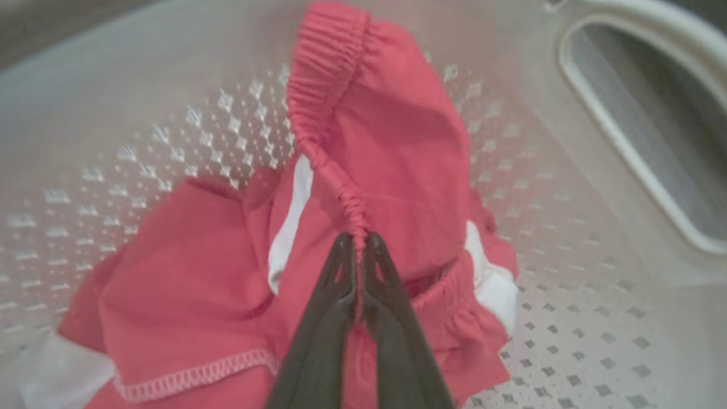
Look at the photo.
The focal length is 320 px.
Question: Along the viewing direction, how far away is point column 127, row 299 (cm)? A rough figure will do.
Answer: 14 cm

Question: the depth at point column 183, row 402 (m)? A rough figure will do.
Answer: 0.13 m

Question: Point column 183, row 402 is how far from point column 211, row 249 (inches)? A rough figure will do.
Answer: 3 in

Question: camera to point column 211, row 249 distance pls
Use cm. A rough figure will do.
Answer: 16 cm

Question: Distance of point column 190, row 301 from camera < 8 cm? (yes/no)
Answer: no

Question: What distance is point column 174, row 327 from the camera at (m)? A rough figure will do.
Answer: 0.14 m

